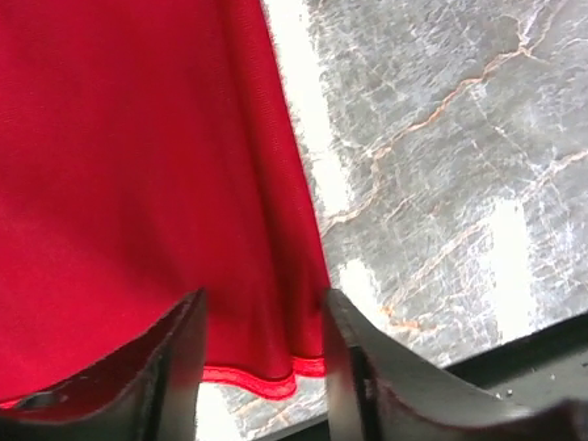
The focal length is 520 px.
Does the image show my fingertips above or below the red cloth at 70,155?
Below.

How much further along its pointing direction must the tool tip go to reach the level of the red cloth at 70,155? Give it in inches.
0.7 in.

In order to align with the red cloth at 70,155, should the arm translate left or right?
Left.

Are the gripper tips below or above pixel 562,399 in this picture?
Above.

